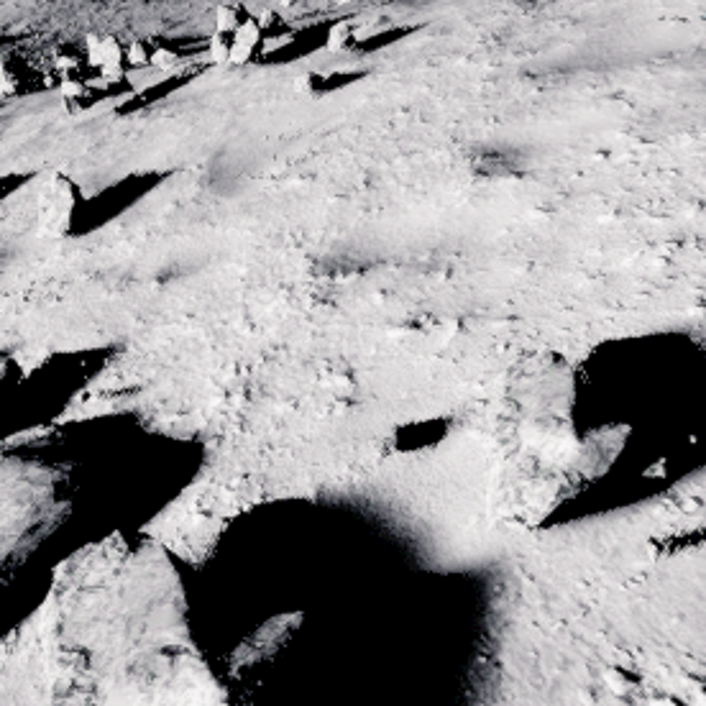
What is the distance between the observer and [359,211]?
4969 mm

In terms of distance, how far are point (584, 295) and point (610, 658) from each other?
1.76m

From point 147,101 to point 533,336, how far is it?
7875 mm

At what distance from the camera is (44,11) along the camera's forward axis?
56.1 meters

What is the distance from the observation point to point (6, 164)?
990cm

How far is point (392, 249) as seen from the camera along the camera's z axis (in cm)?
441

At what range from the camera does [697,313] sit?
122 inches

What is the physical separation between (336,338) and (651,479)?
1782mm

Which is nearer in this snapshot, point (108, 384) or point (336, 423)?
point (336, 423)

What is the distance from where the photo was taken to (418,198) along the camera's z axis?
15.7 feet

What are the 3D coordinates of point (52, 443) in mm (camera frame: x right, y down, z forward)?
(-1378, 435, 3745)

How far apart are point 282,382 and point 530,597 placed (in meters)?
1.80

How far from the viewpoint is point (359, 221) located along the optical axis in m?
4.85

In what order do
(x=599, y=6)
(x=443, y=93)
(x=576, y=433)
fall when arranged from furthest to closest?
1. (x=599, y=6)
2. (x=443, y=93)
3. (x=576, y=433)

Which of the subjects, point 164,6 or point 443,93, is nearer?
point 443,93

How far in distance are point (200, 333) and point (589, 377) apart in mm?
2258

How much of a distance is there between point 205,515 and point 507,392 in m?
1.31

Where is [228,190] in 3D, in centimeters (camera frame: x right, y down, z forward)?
(-88, -109, 613)

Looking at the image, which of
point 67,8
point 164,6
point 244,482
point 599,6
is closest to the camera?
point 244,482

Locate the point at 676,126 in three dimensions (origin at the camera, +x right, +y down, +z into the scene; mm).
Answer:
(1614, -1076, 4381)

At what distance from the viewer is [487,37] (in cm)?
691

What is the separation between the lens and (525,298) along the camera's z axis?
11.7 feet

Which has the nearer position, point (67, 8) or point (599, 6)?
point (599, 6)
